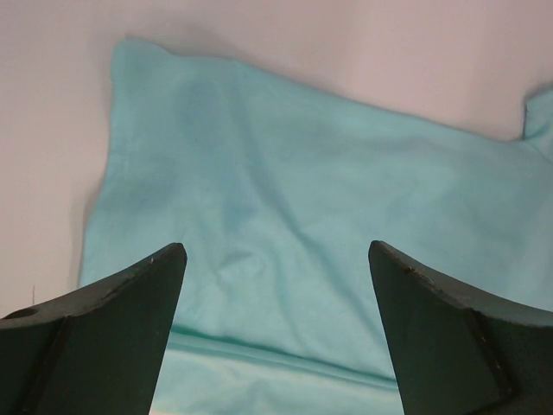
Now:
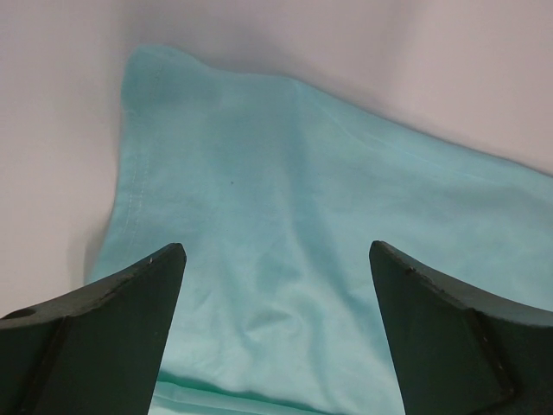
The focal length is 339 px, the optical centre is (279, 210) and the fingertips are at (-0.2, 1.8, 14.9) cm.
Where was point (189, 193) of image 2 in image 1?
[164, 152]
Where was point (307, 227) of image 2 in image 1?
[257, 172]
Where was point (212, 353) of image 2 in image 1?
[191, 294]
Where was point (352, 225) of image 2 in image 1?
[294, 171]
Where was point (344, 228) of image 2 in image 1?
[288, 174]
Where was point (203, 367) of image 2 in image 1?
[185, 311]
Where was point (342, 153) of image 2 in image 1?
[278, 114]
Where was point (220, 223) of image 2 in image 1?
[190, 174]
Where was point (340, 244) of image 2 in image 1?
[286, 187]
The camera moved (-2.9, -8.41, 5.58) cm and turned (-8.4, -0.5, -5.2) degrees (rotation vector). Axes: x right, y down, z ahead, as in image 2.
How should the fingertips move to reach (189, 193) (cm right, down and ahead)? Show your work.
Match in image 1: (164, 152)
Lens distortion: small
Without the rotation = (164, 152) rotated by (8.4, 0.5, 5.2) degrees = (171, 89)
Disparity in y = 89 − 193 = -104 px
Pixels from centre = 89 − 210 = -121 px
Depth = (focal length × move down − pixels from centre × move ahead) / disparity = (339 × (-8.41) − (-121) × 5.58) / (-104) = (-2850.99 − (-675.18)) / (-104) = -2175.81 / (-104) = 20.9 cm
Right of the camera = (x − centre x) × depth / focal length = (189 − 279) × 20.9 / 339 = -5.5 cm
Down from the camera = (y − centre y) × depth / focal length = (193 − 210) × 20.9 / 339 = -1.0 cm
From the fingertips = (right, down, depth) − fingertips = (-5.5, -1.0, 20.9) − (-0.2, 1.8, 14.9) = (-5.3, -2.8, 6.0) cm
Between the fingers? no
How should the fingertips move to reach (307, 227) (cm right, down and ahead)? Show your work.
Match in image 1: (257, 172)
Lens distortion: small
Without the rotation = (257, 172) rotated by (8.4, 0.5, 5.2) degrees = (265, 119)
Disparity in y = 119 − 227 = -108 px
Pixels from centre = 119 − 210 = -91 px
Depth = (focal length × move down − pixels from centre × move ahead) / disparity = (339 × (-8.41) − (-91) × 5.58) / (-108) = (-2850.99 − (-507.78)) / (-108) = -2343.21 / (-108) = 21.7 cm
Right of the camera = (x − centre x) × depth / focal length = (307 − 279) × 21.7 / 339 = 1.8 cm
Down from the camera = (y − centre y) × depth / focal length = (227 − 210) × 21.7 / 339 = 1.1 cm
From the fingertips = (right, down, depth) − fingertips = (1.8, 1.1, 21.7) − (-0.2, 1.8, 14.9) = (2.0, -0.7, 6.8) cm
Between the fingers? no
